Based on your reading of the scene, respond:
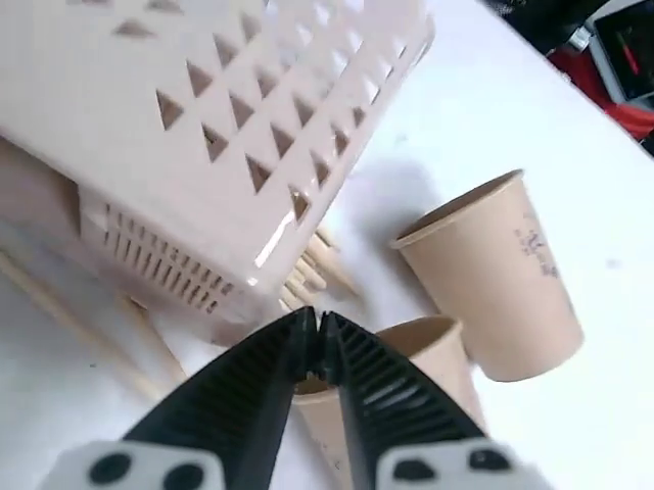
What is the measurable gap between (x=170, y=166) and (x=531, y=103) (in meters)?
0.345

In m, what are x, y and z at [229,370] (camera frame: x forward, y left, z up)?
(0.103, 0.024, -0.028)

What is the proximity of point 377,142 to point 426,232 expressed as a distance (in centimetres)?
9.0

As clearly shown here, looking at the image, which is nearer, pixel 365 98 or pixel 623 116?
pixel 365 98

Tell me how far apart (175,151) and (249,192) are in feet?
0.075

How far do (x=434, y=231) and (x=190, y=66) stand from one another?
12.7cm

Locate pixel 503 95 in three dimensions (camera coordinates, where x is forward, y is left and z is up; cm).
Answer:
(36.9, -13.2, 12.0)

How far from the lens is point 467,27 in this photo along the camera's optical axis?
380 millimetres

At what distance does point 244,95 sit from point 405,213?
0.151 meters

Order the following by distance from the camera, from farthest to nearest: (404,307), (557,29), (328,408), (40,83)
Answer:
(557,29) → (404,307) → (328,408) → (40,83)

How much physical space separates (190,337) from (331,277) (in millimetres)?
76

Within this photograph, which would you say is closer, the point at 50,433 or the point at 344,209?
the point at 50,433

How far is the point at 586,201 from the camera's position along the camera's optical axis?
14.57 inches

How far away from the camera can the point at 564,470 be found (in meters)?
0.265

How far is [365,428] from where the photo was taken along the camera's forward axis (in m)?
0.085

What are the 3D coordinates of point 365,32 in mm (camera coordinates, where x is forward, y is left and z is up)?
(185, -11, 85)

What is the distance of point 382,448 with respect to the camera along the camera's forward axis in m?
0.079

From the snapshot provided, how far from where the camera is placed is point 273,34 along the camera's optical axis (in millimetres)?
160

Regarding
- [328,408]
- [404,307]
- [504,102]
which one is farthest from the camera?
[504,102]

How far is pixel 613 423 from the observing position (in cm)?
29.6

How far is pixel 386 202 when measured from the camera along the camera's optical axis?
27.2cm

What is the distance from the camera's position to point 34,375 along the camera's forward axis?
0.165m

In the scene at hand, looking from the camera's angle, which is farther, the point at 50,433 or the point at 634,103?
the point at 634,103
